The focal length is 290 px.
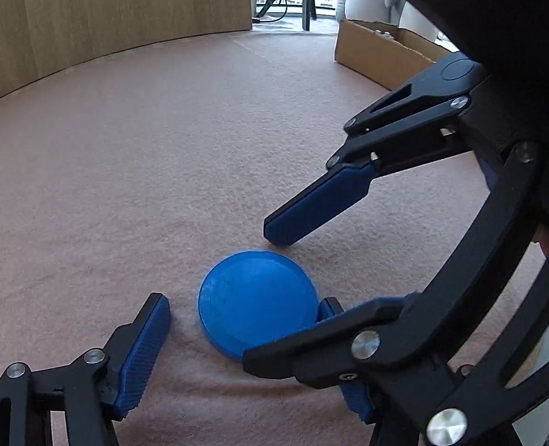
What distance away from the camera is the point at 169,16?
1.194 feet

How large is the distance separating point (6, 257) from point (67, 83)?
0.870ft

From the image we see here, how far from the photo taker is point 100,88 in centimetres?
23.8

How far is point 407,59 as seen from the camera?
10.26 inches

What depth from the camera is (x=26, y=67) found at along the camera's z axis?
27.4cm

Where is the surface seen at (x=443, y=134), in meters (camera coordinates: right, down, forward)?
(0.057, -0.029, 0.081)

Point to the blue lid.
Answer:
(259,309)

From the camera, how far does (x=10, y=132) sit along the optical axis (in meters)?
0.183

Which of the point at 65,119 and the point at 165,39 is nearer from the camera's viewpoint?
the point at 65,119

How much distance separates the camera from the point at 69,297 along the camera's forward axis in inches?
3.94

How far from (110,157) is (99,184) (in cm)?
2.6

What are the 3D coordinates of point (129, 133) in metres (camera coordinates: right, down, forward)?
(-0.104, -0.066, 0.183)

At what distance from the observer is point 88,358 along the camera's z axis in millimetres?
65

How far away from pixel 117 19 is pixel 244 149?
383 millimetres

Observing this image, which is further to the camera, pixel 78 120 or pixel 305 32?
pixel 305 32

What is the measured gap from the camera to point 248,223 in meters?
0.140

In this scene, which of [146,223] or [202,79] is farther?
[202,79]

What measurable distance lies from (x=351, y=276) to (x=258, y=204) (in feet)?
0.194
